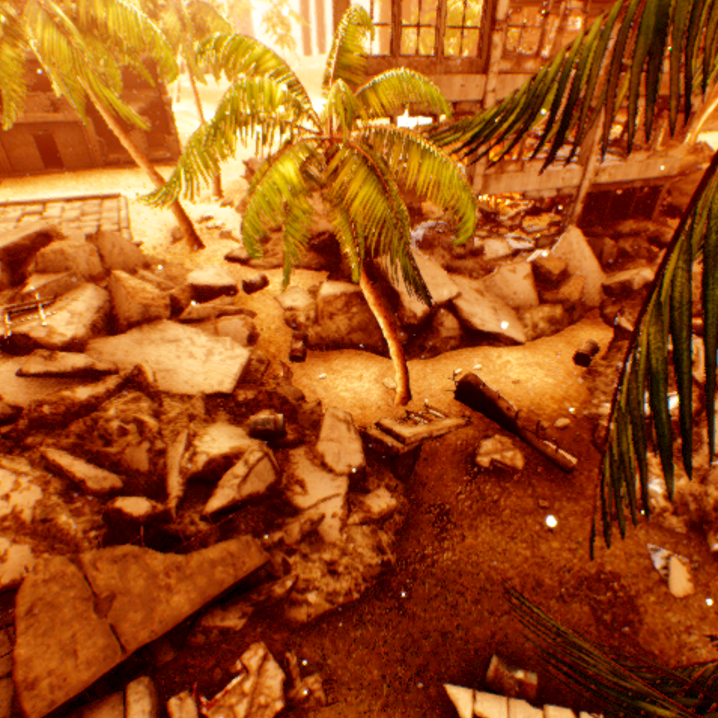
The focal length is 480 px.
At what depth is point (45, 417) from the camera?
10888mm

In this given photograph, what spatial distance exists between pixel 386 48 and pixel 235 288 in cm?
6445

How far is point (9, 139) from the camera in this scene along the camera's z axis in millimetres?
30842

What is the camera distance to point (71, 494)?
988 centimetres

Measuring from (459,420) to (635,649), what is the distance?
580cm

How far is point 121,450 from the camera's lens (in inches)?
410

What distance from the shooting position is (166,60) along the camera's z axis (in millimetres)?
18041

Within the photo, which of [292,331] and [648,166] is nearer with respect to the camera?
[292,331]

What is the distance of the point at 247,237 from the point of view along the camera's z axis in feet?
29.0

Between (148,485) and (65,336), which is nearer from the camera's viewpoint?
(148,485)

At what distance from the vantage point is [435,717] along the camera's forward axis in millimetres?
7713

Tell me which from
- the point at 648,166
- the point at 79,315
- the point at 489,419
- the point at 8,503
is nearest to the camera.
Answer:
the point at 8,503

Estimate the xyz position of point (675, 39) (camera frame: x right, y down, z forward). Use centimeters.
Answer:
(167, -167, 249)

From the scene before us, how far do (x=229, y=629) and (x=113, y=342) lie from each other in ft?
28.6

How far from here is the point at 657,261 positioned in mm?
17891

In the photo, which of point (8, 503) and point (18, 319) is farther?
point (18, 319)

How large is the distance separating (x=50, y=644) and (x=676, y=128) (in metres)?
44.9

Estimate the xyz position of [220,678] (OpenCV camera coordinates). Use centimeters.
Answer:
(-221, 516, 773)

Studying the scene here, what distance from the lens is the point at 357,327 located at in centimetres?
1610

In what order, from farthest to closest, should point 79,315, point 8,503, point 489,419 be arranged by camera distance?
point 79,315, point 489,419, point 8,503

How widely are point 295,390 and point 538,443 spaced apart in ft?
22.6

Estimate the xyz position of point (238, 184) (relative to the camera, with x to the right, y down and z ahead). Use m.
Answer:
(-7.00, -10.24, 29.60)

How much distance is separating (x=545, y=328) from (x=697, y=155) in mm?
26855
